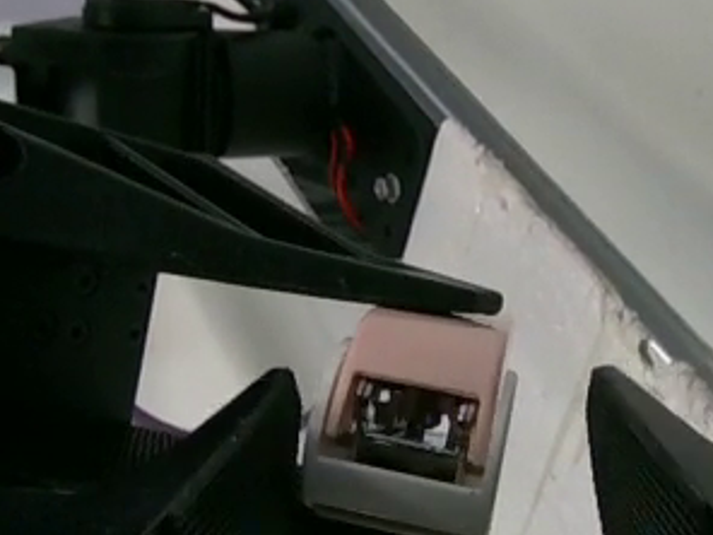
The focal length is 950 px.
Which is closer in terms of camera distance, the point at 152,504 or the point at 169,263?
the point at 152,504

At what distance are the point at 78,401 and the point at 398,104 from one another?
0.844 ft

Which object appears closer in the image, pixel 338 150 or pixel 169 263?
pixel 169 263

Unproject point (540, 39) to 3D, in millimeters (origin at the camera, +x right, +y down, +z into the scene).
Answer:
(68, -84, 342)

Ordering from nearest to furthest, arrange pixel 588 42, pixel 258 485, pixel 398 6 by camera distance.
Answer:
pixel 258 485, pixel 588 42, pixel 398 6

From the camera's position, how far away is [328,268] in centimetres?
14.9

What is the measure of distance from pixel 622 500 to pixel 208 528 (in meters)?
0.052

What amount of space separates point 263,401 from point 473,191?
26.3 cm

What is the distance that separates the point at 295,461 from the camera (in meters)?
0.134

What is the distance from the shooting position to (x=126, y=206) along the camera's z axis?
0.144 meters

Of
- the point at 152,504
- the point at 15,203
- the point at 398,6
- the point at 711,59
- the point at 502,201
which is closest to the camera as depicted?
the point at 152,504

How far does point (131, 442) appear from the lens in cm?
17.9

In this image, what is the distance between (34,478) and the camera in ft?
0.536

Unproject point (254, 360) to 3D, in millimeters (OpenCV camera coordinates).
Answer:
(-66, 61, 639)

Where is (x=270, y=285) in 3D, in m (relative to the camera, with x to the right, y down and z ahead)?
(-0.013, 0.003, 0.148)

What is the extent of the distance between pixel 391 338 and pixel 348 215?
1.073 feet

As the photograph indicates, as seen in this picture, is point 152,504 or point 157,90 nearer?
point 152,504

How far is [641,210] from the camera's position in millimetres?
302

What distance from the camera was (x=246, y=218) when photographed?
0.188m

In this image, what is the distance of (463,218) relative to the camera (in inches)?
15.29

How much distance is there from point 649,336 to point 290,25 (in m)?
0.280

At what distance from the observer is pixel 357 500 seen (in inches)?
5.21

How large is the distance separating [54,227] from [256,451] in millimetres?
50
